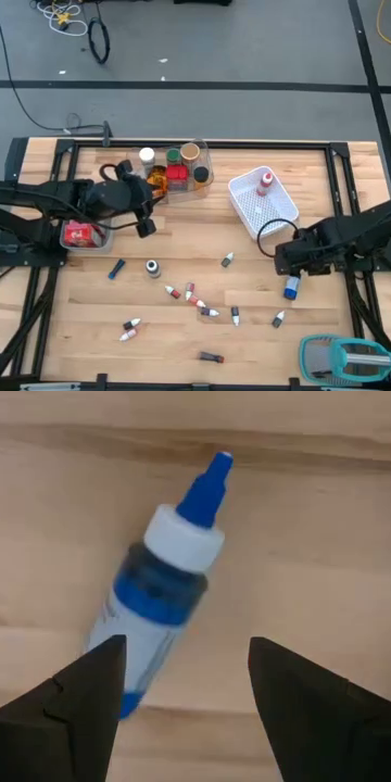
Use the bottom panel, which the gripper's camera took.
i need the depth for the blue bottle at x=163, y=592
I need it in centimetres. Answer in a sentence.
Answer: The depth of the blue bottle at x=163, y=592 is 12.8 cm.
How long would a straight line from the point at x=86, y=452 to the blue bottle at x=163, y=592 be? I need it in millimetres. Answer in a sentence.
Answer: In the real scene, the point at x=86, y=452 and the blue bottle at x=163, y=592 are separated by 63 mm, point to point.
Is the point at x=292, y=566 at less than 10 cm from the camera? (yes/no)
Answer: No.
